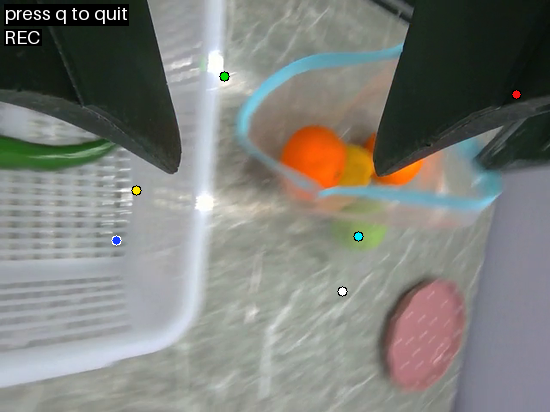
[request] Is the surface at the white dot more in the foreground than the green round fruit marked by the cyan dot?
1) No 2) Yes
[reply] 1
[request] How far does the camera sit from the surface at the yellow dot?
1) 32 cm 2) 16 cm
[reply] 1
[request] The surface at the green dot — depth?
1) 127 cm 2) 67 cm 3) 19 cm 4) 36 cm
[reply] 4
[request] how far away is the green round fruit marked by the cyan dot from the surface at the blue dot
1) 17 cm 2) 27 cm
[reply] 2
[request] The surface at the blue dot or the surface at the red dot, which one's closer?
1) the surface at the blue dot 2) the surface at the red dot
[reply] 2
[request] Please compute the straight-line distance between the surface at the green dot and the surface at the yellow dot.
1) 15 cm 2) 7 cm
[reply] 1
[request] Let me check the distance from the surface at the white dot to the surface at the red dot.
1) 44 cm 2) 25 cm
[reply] 1
